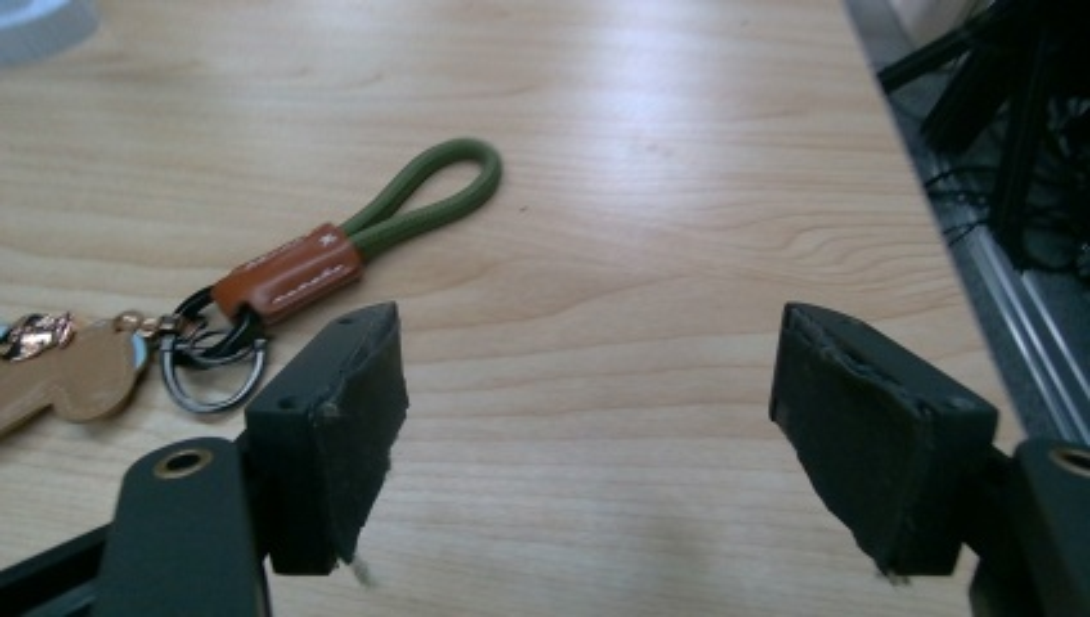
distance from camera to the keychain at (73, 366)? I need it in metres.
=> That's 0.149 meters.
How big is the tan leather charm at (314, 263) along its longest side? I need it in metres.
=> Estimated 0.038 meters.
